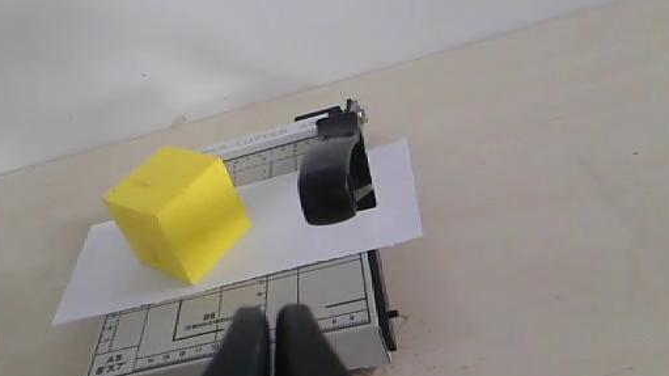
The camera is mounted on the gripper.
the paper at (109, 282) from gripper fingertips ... 34.7 cm
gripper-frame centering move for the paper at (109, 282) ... left by 11.0 cm, down by 15.0 cm
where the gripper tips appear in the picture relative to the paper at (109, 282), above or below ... below
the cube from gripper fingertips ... 28.0 cm
